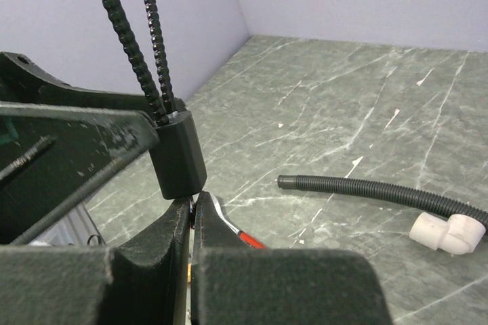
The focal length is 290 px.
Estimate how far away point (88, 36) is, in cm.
65.4
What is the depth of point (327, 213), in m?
0.454
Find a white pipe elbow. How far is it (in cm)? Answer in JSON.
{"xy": [455, 235], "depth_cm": 33.3}
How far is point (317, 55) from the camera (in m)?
0.695
